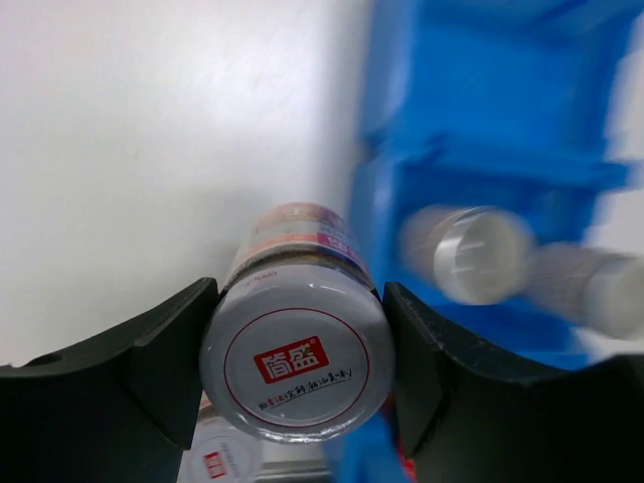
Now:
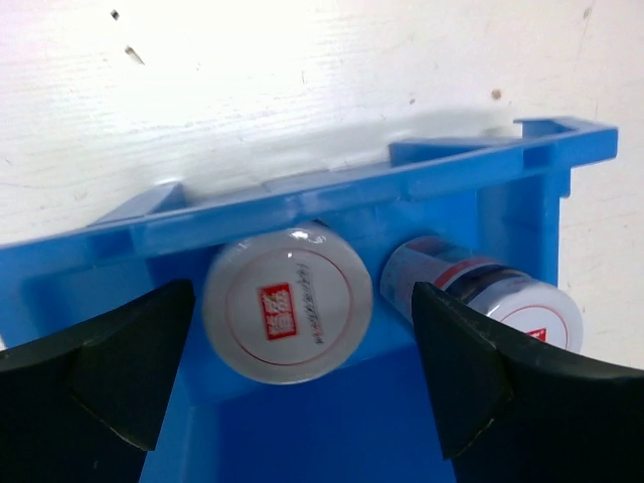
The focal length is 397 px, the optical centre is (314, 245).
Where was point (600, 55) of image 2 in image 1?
out of view
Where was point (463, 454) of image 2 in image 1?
on the gripper
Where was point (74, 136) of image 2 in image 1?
out of view
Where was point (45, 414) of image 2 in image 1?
on the gripper
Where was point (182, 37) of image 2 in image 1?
out of view
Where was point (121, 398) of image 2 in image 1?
on the gripper
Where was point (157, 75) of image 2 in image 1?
out of view
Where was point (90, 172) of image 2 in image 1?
out of view
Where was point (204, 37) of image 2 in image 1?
out of view
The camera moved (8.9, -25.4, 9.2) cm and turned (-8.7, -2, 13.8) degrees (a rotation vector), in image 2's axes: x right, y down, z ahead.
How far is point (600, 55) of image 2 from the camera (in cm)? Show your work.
Match in image 1: out of view, so can't triangulate
Depth ≈ 24.6 cm
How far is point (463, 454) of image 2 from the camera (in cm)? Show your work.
Match in image 1: it moves with the camera, so can't triangulate
Depth ≈ 9.8 cm
